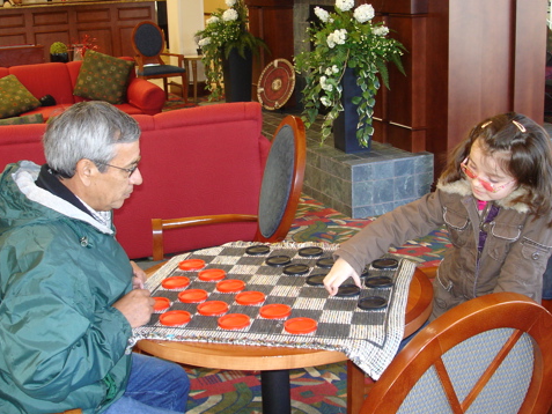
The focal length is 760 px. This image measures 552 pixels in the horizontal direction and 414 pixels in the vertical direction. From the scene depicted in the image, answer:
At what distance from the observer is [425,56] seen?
5.22m

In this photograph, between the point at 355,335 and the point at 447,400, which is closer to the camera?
the point at 447,400

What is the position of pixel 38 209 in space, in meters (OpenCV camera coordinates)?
(-0.54, 0.01, 1.76)

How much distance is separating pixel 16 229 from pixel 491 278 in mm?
1322

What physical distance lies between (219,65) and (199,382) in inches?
204

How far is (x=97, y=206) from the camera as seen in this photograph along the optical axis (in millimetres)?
1917

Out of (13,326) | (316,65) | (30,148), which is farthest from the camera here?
(316,65)

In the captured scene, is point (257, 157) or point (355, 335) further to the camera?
point (257, 157)

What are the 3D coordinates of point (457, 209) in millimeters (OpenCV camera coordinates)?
(538, 9, 2245)

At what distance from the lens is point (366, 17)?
5030 mm

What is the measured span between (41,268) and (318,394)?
1.60 metres

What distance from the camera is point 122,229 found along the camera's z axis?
4211mm

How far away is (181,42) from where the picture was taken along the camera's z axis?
10.7m

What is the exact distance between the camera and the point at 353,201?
16.7ft

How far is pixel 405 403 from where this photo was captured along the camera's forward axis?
1.20 metres

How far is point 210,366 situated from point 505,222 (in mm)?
962

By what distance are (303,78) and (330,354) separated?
5739 mm

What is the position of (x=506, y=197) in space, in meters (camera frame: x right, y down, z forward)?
(0.65, -0.03, 2.14)

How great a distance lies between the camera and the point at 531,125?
2.08m

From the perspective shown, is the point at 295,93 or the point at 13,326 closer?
the point at 13,326

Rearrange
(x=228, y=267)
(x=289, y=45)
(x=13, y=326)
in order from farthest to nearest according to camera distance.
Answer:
(x=289, y=45) > (x=228, y=267) > (x=13, y=326)

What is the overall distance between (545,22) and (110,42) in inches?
372

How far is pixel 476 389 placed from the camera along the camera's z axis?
1321 millimetres
